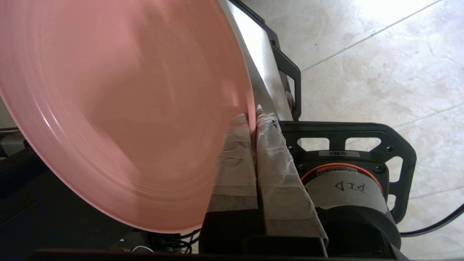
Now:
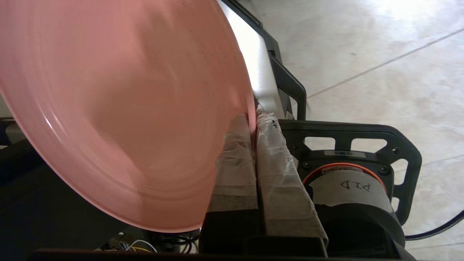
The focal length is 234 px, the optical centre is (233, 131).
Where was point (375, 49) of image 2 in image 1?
[332, 40]
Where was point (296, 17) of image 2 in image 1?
[270, 15]
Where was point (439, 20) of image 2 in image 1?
[377, 16]
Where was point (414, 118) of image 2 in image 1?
[367, 95]
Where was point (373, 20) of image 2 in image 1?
[329, 17]
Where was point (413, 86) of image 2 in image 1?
[364, 68]
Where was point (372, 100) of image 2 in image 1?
[333, 81]
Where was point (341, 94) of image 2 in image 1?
[309, 77]
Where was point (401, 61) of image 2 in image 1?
[353, 49]
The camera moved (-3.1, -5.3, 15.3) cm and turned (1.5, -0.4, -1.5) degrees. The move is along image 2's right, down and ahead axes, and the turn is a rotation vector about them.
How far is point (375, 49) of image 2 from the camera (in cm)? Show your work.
Match in image 1: (332, 40)
Lens distortion: small
Corrected for the turn = (332, 40) rotated by (-1.5, 0.4, 1.5) degrees = (335, 49)
Shift in x = 335 - 375 = -40 px
Pixels from centre = 335 - 233 = 102 px
Depth = (focal length * move right - pixels from centre * move ahead) / shift = (234 * (-3.1) - 102 * 15.3) / (-40) = (-725.4 - 1560.6) / (-40) = -2286 / (-40) = 57.1 cm
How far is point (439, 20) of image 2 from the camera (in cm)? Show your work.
Match in image 1: (377, 16)
Lens distortion: small
Corrected for the turn = (377, 16) rotated by (-1.5, 0.4, 1.5) degrees = (380, 27)
Shift in x = 380 - 439 = -59 px
Pixels from centre = 380 - 233 = 147 px
Depth = (focal length * move right - pixels from centre * move ahead) / shift = (234 * (-3.1) - 147 * 15.3) / (-59) = (-725.4 - 2249.1) / (-59) = -2974.5 / (-59) = 50.4 cm
